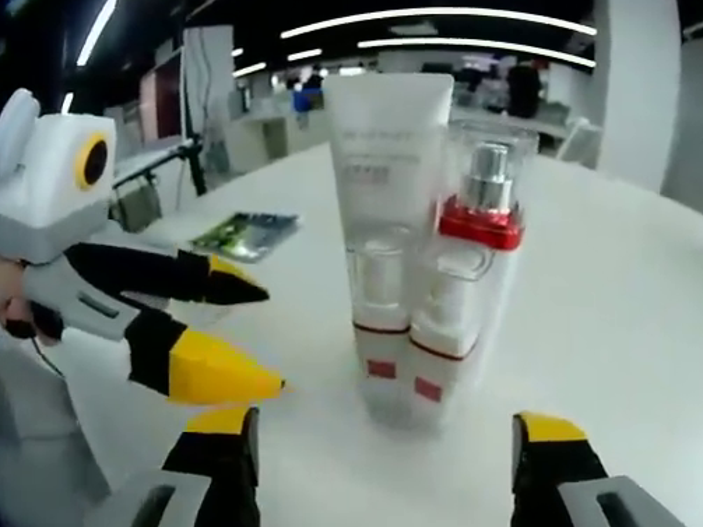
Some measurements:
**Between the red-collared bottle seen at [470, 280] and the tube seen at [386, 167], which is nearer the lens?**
the red-collared bottle

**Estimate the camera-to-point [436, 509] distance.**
12 cm

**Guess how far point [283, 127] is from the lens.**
297 cm

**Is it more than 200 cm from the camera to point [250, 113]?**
yep

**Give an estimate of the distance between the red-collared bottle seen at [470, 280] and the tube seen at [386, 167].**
6 cm

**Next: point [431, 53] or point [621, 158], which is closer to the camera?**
point [621, 158]

